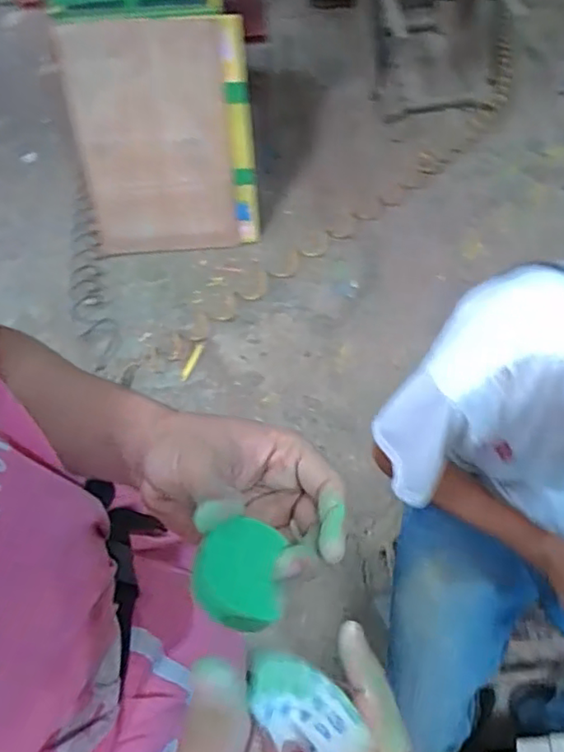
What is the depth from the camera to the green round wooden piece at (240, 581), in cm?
23.5
